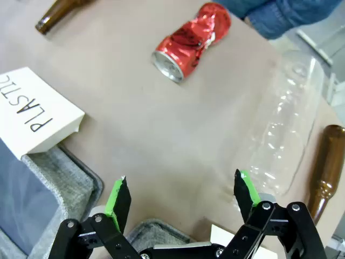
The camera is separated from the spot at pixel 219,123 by 26.6 centimeters.
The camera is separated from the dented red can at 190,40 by 22.7 centimeters.
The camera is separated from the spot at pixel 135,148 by 25.0 centimeters.
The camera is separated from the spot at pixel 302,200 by 27.2 centimeters.
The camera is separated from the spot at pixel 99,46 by 25.7 centimeters.
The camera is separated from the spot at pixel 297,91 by 29.0 centimeters.
